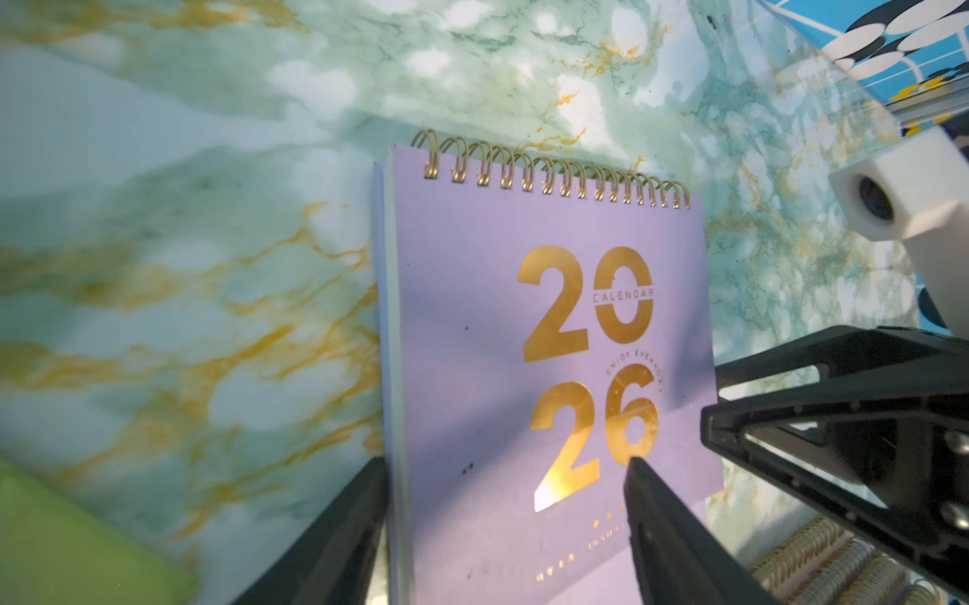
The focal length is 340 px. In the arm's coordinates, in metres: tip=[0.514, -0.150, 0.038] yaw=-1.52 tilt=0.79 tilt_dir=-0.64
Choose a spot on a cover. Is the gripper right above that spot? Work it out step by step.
Cover: pixel (497, 314)
Where the gripper would land: (484, 464)
Offset right in the picture ~ 0.004 m
Offset up in the picture ~ 0.043 m
Picture right, in the arm's axes = (cos(yaw), sin(yaw)) = (cos(-1.52), sin(-1.52)) = (0.051, -0.999)
Picture up, in the arm's axes = (-sin(yaw), cos(yaw)) = (0.999, 0.051)
Move = offset right * picture right + offset up * picture up = 0.004 * (0.051, -0.999) + 0.043 * (0.999, 0.051) = (0.043, -0.002) m
New position = tip + move = (0.514, -0.150) + (0.043, -0.002) = (0.557, -0.152) m
Length of the move = sqrt(0.043**2 + (-0.002)**2) = 0.043 m
Lined up (within 0.02 m)? 0.043 >= 0.02, so no
